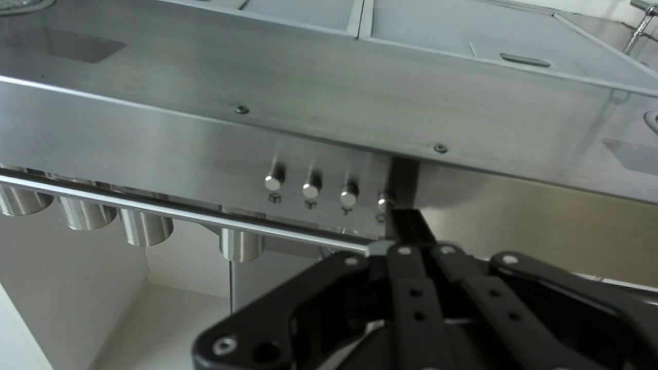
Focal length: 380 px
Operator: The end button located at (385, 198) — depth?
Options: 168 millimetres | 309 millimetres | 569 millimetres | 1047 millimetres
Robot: 168 millimetres
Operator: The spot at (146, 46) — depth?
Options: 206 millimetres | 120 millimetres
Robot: 206 millimetres
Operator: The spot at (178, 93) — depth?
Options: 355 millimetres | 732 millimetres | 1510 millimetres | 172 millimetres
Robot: 172 millimetres
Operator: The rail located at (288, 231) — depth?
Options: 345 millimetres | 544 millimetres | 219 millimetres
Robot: 219 millimetres
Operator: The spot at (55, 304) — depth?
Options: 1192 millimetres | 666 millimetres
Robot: 666 millimetres
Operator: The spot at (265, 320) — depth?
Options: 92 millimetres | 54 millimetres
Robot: 92 millimetres
